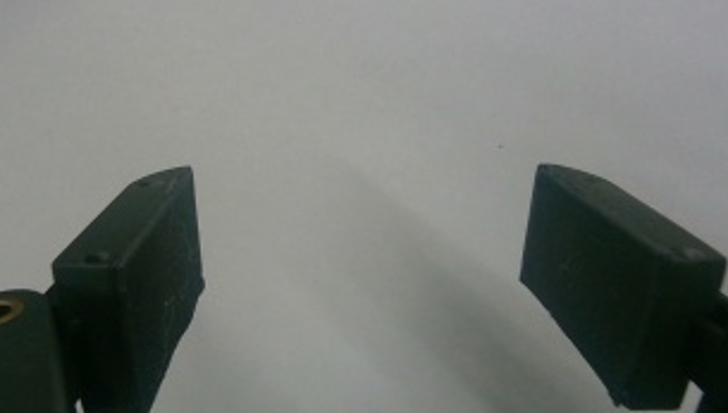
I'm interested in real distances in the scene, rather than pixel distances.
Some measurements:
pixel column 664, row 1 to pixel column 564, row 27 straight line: 0.032 m
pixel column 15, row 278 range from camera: 0.181 m
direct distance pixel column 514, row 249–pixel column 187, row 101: 0.139 m
